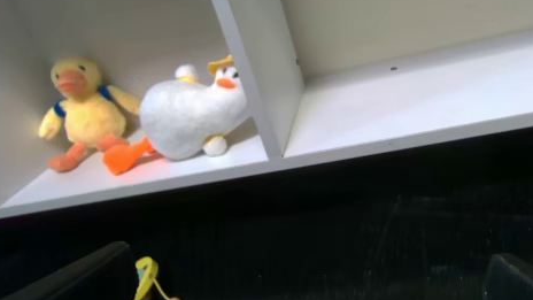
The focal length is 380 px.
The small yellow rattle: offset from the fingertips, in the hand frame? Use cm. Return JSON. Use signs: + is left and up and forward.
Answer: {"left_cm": 15, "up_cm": -19, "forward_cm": 16}
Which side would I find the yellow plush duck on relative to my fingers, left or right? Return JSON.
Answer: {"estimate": "left"}
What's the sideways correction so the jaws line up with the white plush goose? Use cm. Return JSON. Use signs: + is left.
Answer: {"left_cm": 12}
